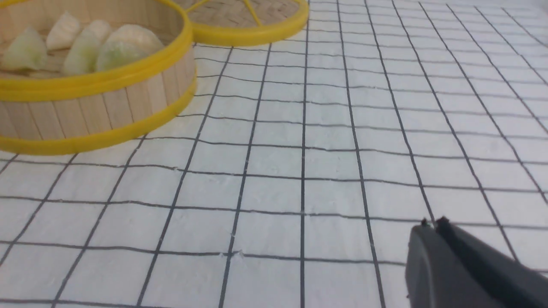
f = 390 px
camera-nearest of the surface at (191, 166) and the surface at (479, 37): the surface at (191, 166)
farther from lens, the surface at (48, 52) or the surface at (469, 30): the surface at (469, 30)
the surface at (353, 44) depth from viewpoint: 54.5 centimeters
